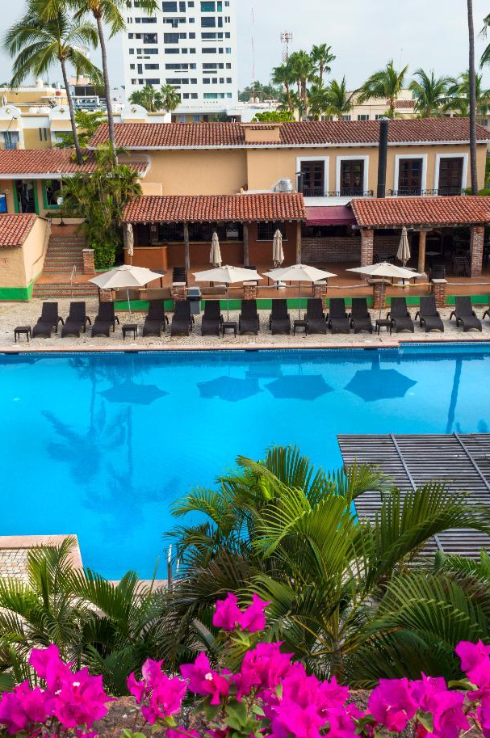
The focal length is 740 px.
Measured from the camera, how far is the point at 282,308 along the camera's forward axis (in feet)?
71.7

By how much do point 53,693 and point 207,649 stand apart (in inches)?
92.7

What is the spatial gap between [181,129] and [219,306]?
42.3ft

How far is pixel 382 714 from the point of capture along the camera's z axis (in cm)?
271

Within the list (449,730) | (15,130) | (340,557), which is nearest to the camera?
(449,730)

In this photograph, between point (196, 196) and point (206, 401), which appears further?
point (196, 196)

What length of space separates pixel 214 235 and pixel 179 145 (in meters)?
8.53

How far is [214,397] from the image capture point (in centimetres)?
1785

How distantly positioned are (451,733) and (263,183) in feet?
97.6

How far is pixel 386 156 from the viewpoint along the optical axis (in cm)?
2950

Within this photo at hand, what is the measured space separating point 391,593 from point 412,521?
1.75 ft

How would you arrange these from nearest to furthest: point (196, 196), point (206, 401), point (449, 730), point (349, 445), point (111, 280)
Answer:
1. point (449, 730)
2. point (349, 445)
3. point (206, 401)
4. point (111, 280)
5. point (196, 196)

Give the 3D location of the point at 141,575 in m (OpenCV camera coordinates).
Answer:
(-1.49, 2.98, 10.84)

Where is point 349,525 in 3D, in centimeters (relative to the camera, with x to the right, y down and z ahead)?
(75, 111, 534)

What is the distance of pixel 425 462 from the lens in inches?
375

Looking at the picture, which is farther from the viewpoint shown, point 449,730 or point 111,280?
point 111,280

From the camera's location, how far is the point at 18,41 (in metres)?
30.8

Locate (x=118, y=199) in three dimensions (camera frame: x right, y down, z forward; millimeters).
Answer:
(-4577, -6128, 26685)

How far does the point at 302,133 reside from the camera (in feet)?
103

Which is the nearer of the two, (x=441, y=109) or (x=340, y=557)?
(x=340, y=557)

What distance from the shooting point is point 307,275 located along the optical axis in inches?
848

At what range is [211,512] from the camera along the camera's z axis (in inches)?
263

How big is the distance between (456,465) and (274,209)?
18.1 meters
